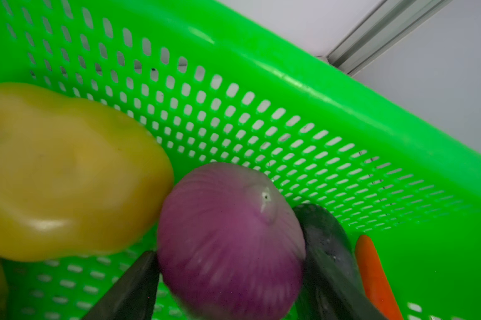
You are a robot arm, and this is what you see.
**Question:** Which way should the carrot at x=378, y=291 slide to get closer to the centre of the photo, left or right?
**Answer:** left

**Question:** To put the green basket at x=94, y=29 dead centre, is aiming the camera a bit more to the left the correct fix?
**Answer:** yes

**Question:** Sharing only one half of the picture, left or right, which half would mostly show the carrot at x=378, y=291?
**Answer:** right

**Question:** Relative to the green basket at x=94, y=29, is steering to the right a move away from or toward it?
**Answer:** away from

